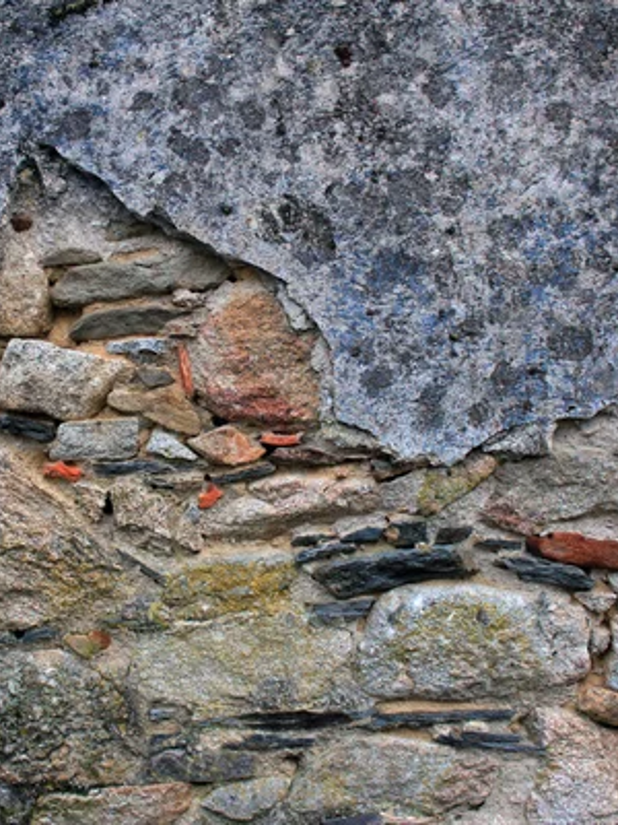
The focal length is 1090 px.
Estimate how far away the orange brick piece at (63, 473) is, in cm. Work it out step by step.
Edges: (43, 468), (83, 475)
Physical size: about 8.0 cm
Apparent size = sqrt((83 - 43)^2 + (475 - 468)^2) = 41 px
Depth = focal length * physical size / apparent size = 1090 * 8.0 / 41 = 212.7 cm
